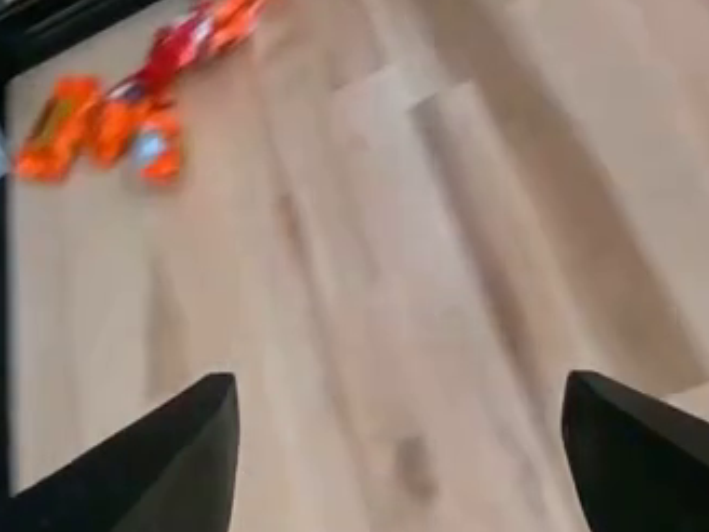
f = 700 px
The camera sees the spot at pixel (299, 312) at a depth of 421 mm.
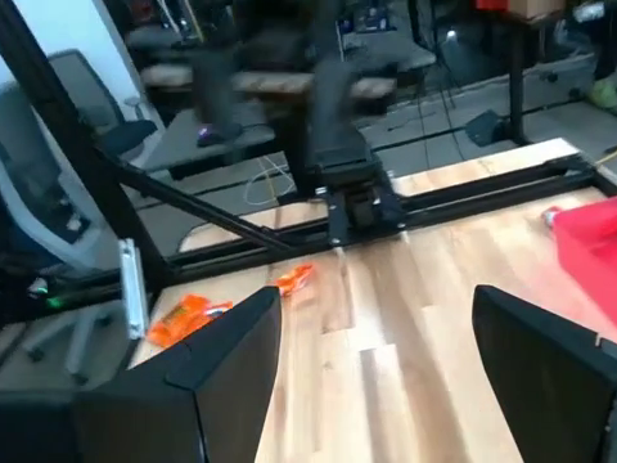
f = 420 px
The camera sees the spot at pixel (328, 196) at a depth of 797 mm.
